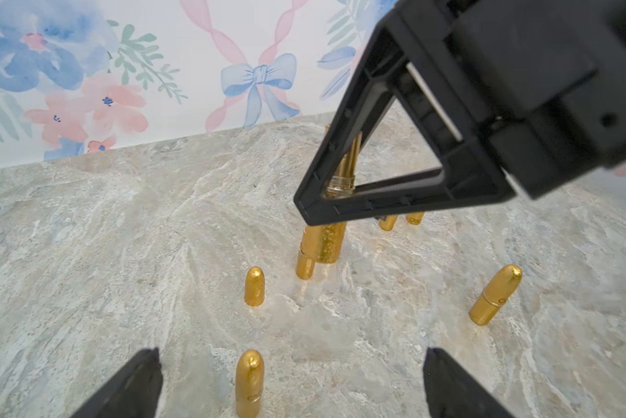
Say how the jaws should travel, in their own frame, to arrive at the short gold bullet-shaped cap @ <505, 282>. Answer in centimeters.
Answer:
Measured from the fingertips in the gripper's own frame, the short gold bullet-shaped cap @ <505, 282> lies 19.0 cm to the right, 12.0 cm down and 15.4 cm forward.
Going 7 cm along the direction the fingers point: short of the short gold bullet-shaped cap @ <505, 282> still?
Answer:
Yes
